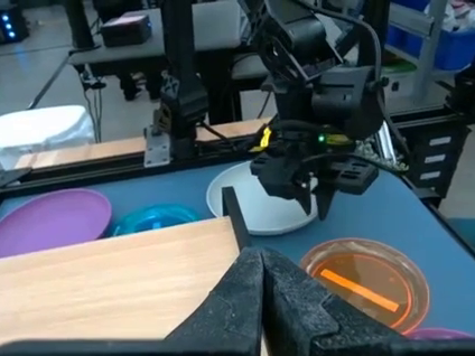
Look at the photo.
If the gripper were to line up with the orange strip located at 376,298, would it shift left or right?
right
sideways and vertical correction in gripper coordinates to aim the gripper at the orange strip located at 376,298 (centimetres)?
16.3 right; 19.8 down
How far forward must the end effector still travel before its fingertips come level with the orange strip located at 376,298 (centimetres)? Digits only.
27.4
